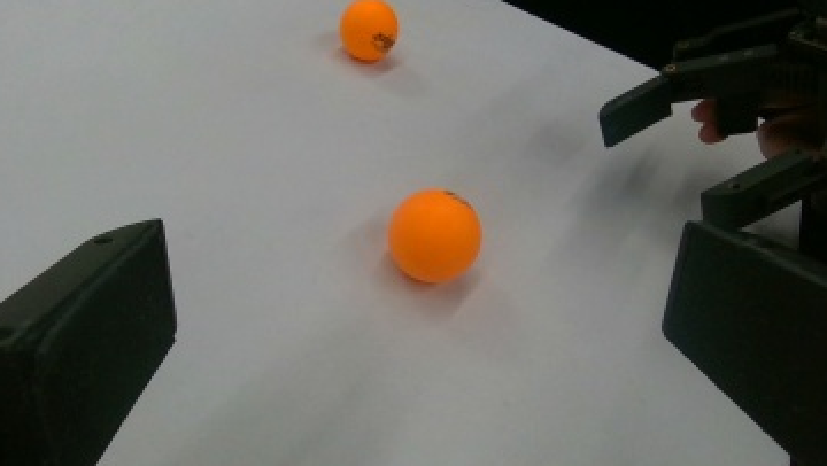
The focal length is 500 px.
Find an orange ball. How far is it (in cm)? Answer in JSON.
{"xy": [435, 226], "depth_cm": 20.0}
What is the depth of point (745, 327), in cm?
7.7
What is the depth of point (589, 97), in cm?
37.3
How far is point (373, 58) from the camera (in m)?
0.34
